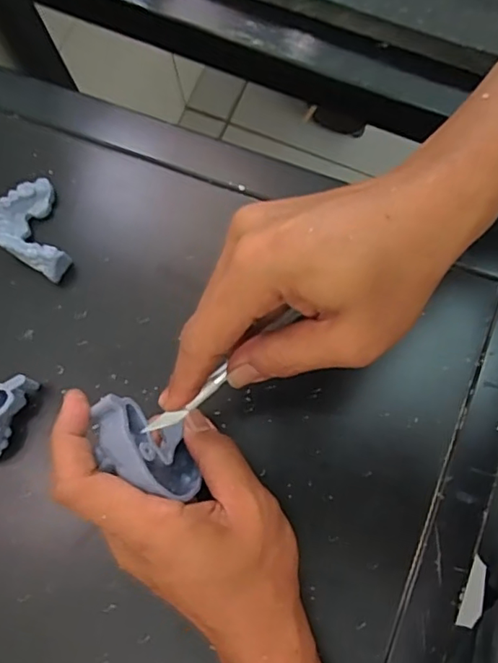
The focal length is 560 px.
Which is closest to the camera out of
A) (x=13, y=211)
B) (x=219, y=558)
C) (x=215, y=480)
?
(x=219, y=558)

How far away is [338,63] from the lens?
1.275 feet

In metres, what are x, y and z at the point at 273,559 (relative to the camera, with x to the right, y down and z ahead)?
(0.013, 0.118, 0.277)

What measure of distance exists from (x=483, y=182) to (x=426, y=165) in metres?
0.026

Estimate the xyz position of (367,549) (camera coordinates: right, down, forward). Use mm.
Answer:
(73, 135, 329)

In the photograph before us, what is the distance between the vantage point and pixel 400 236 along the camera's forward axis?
0.758 feet

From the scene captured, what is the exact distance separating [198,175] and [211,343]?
0.192 m

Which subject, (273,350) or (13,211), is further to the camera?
(13,211)

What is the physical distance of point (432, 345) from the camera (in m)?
0.362

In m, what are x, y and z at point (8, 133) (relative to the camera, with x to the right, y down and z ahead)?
(-0.168, -0.136, 0.422)

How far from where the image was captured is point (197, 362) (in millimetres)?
258

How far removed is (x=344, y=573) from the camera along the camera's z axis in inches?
12.89

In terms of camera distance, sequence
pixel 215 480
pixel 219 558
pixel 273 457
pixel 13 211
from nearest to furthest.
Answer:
pixel 219 558 → pixel 215 480 → pixel 273 457 → pixel 13 211

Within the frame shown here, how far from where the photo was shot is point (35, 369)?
0.375 meters

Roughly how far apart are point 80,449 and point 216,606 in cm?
10.1

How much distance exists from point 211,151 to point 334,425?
0.687ft

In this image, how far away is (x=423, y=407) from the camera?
35.2 centimetres

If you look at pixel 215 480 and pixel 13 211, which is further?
pixel 13 211

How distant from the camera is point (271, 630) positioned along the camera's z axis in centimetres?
26.7

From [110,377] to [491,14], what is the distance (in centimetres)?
32.1

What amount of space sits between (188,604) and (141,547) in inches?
1.65

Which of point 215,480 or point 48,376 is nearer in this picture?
point 215,480

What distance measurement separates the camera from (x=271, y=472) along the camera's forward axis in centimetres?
34.4
